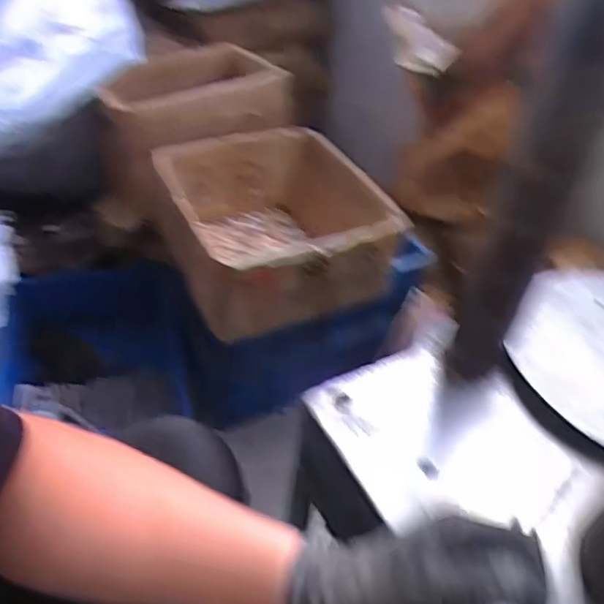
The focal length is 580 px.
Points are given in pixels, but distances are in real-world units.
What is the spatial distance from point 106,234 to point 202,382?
0.332 m

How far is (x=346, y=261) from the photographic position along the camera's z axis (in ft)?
2.745

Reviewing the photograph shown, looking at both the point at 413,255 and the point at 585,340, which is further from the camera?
the point at 413,255

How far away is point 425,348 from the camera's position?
0.625 metres

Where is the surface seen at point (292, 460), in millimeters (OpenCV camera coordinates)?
(-16, 284, 1049)

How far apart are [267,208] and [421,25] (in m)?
0.425

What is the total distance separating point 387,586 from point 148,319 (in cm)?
86.7

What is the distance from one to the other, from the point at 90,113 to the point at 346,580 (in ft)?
2.936

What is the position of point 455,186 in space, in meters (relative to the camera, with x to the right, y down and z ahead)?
(0.309, -0.232, 1.173)

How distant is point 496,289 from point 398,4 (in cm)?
73.1

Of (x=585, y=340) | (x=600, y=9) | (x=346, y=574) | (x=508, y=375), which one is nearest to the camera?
(x=346, y=574)

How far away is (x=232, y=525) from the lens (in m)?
0.385

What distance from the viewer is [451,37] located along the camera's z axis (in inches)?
41.48

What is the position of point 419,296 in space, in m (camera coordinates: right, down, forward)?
(0.220, -0.010, 1.096)

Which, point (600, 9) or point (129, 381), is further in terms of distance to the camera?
point (129, 381)

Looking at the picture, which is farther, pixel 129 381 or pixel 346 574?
pixel 129 381

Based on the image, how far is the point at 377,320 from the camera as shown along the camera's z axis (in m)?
0.991

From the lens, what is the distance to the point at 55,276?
1.125 m

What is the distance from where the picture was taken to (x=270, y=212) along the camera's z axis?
1.020m

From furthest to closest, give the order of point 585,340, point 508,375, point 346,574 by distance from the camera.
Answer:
point 585,340 > point 508,375 > point 346,574

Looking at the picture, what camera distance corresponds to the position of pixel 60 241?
3.656 ft

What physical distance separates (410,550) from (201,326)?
0.797 metres

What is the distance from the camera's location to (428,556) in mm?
323
